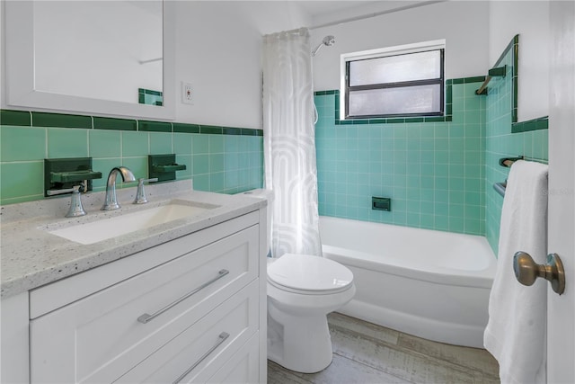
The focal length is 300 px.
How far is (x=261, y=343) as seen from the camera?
1265 millimetres

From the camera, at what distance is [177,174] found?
151cm

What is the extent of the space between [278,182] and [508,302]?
4.65 ft

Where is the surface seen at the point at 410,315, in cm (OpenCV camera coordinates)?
(75, 76, 185)

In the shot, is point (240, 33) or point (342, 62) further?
point (342, 62)

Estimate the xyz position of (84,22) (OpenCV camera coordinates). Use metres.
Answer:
(-0.75, -0.62, 1.12)

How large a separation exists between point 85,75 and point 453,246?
8.37ft

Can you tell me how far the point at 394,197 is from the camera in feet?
8.63

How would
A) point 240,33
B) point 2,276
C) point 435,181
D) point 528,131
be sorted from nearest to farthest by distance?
point 2,276 → point 528,131 → point 240,33 → point 435,181

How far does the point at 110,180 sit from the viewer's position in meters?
1.11

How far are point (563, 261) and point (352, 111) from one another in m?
2.53

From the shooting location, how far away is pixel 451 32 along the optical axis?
2.31 metres

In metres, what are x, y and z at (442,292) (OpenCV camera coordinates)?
(0.90, 0.58, 1.75)

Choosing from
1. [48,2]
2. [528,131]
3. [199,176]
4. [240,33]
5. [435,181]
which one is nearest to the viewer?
[48,2]

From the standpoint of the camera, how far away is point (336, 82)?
9.08 feet

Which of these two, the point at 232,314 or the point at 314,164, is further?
the point at 314,164

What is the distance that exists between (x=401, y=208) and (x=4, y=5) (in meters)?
2.60

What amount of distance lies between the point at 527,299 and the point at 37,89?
153cm

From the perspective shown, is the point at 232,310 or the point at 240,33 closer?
the point at 232,310

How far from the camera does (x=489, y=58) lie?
7.27ft

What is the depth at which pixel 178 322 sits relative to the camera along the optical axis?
0.85 meters

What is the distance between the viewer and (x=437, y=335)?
1.78 m

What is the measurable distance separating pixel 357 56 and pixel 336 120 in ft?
1.96
